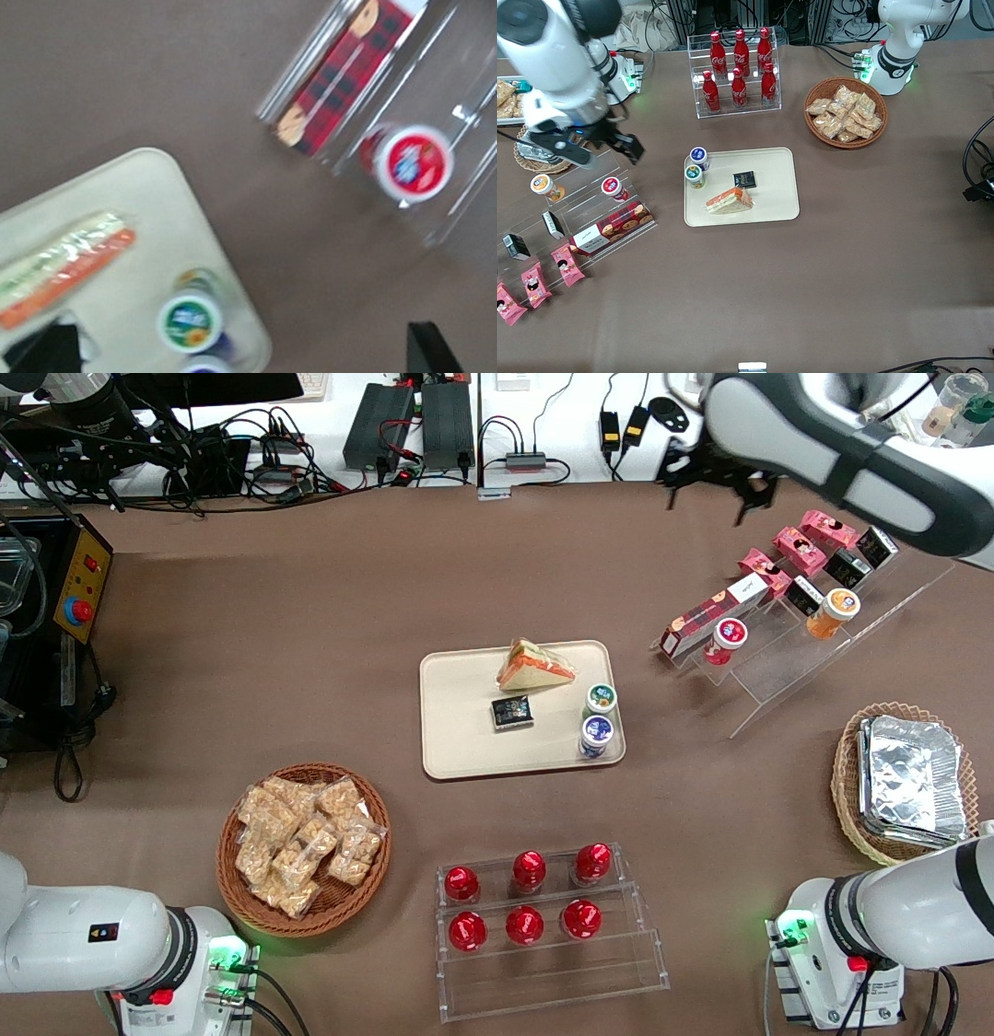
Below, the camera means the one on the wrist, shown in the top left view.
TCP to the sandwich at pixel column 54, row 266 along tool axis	33.5 centimetres
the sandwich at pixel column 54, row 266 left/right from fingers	left: 20.0 centimetres
